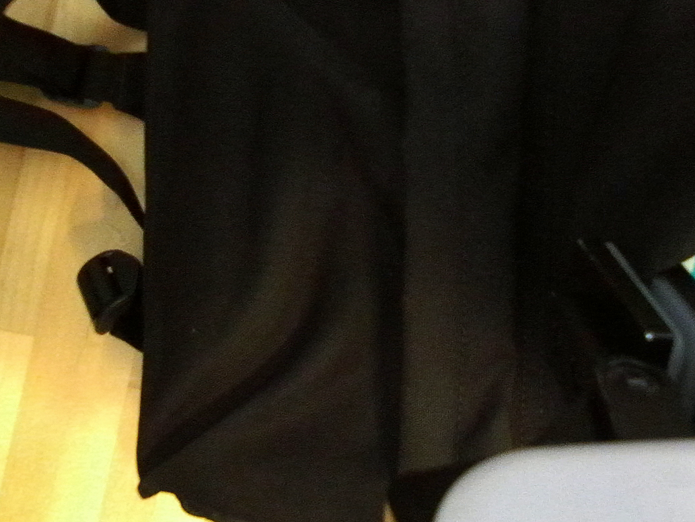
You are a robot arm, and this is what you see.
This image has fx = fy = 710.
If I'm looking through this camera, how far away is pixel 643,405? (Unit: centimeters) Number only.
10.6
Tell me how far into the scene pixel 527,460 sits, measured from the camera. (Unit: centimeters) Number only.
8.1
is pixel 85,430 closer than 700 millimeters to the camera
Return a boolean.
True
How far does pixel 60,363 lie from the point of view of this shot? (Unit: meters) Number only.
0.384
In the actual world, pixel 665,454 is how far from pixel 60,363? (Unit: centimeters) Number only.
36.0
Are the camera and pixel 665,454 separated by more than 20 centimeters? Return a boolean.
False
